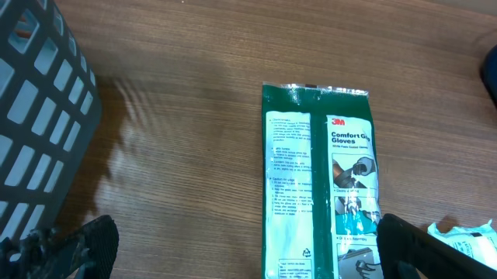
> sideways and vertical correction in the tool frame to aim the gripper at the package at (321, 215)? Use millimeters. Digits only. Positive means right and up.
(75, -111)
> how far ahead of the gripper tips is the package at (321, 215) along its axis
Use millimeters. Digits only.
127
